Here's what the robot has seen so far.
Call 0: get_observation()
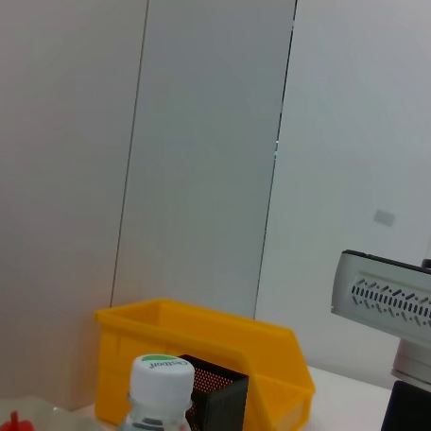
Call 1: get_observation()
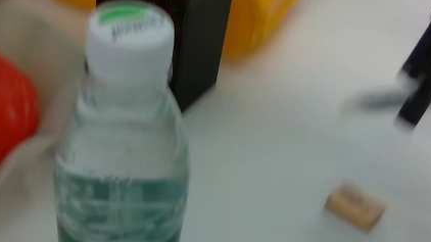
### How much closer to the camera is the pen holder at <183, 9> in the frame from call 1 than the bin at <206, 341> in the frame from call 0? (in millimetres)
170 mm

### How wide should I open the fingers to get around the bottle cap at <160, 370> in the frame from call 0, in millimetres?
about 30 mm

